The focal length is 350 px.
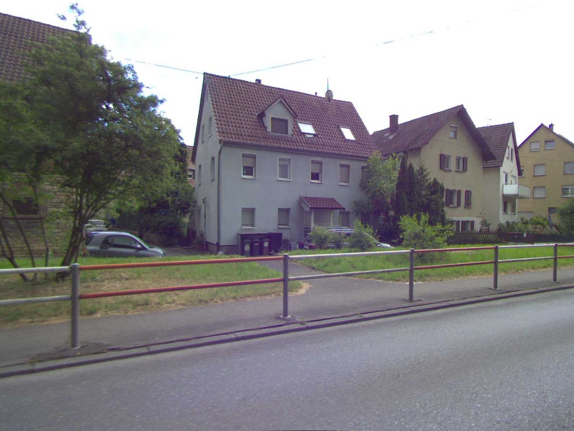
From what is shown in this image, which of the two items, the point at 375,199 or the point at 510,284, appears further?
the point at 375,199

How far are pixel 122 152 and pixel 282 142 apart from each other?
15304 millimetres

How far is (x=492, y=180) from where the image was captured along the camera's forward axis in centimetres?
3212

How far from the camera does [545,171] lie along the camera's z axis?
39477 millimetres

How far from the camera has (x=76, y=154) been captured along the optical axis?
19.3 ft

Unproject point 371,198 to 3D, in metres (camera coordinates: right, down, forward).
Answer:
(5.52, -1.04, 22.82)

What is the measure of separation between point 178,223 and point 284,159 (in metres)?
9.30

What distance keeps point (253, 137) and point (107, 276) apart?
1403 centimetres

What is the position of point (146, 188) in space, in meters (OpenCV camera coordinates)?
(-2.82, -0.52, 7.36)

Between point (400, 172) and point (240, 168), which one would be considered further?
point (400, 172)

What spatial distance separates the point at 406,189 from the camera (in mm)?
22416

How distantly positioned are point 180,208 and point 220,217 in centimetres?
1022

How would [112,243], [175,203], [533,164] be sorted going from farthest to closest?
[533,164] → [175,203] → [112,243]

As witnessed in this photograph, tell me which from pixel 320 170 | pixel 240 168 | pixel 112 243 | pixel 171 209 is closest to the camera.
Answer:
pixel 112 243

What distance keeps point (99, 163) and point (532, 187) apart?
1869 inches

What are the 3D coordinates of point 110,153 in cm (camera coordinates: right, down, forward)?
(-285, -96, 592)

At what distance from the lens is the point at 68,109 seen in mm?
5922

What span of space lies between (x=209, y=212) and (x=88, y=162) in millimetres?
15100

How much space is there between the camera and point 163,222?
81.6ft

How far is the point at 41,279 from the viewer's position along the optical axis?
669 cm

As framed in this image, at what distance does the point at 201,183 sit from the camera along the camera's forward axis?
76.9 feet

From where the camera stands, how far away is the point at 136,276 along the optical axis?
735 centimetres

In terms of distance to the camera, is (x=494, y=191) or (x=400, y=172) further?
(x=494, y=191)
